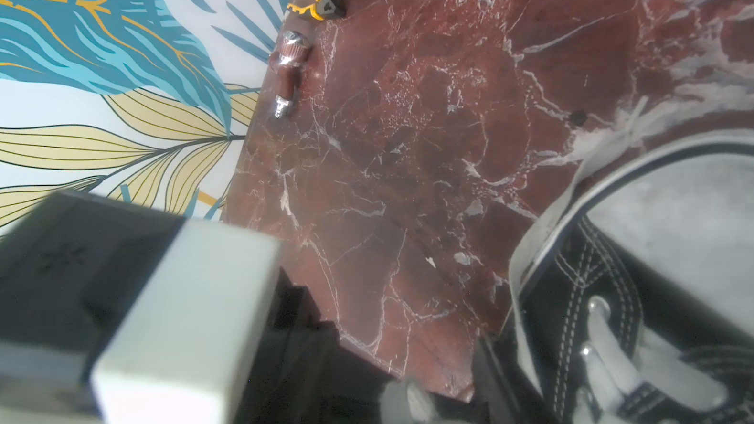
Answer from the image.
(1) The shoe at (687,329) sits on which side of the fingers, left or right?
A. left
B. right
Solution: B
